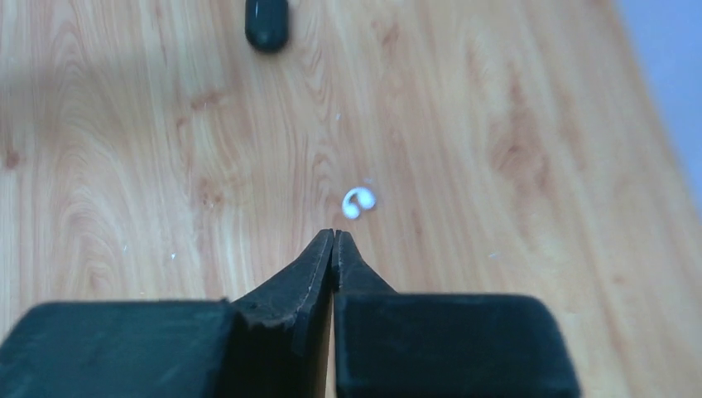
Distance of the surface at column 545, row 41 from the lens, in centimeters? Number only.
35.0
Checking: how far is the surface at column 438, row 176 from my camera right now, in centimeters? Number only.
31.8
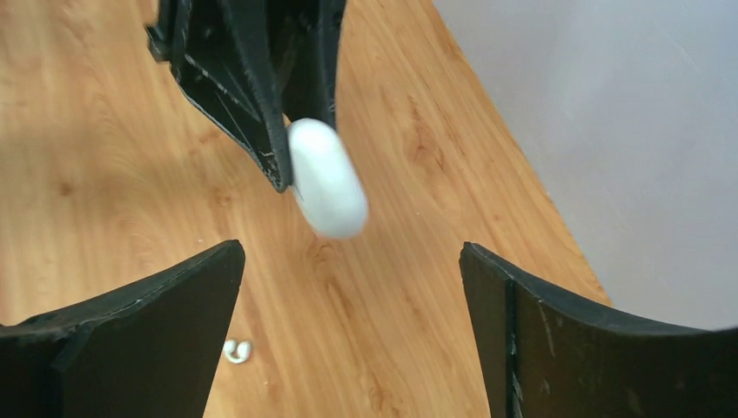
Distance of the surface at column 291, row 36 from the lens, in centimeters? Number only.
19.4
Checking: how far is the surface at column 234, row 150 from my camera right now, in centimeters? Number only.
48.0
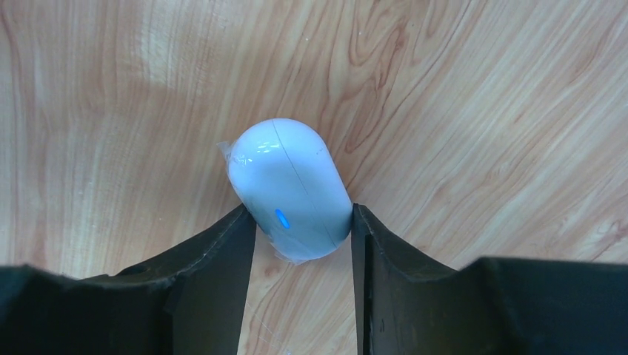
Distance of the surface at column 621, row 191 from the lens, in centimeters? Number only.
17.1
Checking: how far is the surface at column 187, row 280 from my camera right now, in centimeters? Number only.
6.9
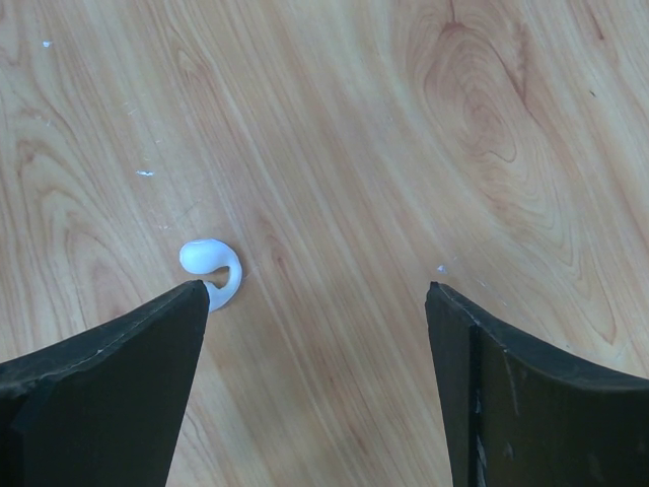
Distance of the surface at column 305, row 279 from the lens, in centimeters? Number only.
17.7
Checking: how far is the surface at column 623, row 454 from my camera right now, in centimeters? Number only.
5.2
